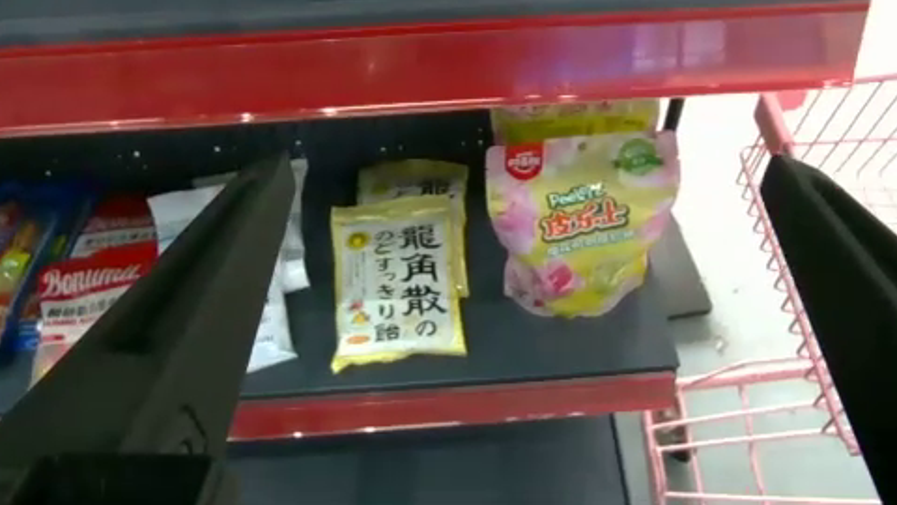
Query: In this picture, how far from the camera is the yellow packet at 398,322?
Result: It's about 617mm away.
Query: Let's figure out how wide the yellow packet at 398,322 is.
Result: roughly 122mm
